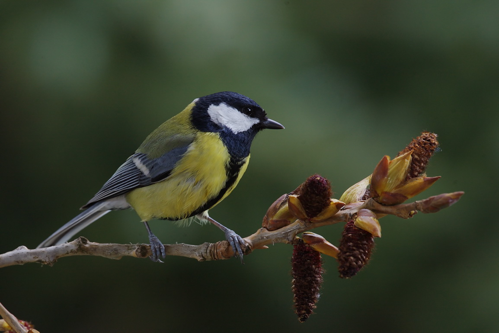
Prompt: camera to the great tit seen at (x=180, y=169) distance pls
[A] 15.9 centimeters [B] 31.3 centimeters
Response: B

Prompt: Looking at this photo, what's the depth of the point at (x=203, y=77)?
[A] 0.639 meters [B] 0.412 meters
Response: B

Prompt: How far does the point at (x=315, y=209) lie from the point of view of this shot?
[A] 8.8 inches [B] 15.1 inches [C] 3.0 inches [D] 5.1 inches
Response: A

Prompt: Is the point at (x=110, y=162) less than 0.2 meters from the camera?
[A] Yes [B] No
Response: B

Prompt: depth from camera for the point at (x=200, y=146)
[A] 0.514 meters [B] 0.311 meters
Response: B

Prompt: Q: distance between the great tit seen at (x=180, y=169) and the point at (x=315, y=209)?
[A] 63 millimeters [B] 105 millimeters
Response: B

